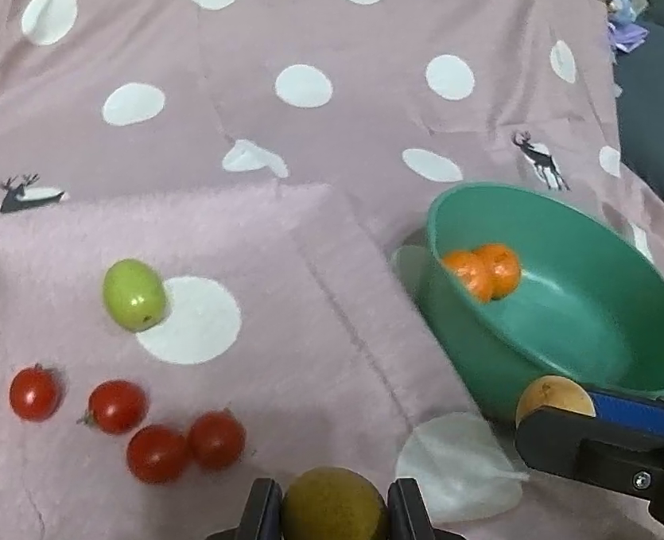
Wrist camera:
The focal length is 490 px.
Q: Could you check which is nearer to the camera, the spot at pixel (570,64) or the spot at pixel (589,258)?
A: The spot at pixel (589,258)
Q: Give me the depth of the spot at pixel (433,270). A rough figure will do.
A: 27 cm
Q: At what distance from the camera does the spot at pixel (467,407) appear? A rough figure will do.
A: 24 cm
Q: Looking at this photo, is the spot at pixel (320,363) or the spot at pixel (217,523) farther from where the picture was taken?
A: The spot at pixel (320,363)
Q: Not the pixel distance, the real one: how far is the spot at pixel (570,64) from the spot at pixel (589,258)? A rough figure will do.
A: 43 cm
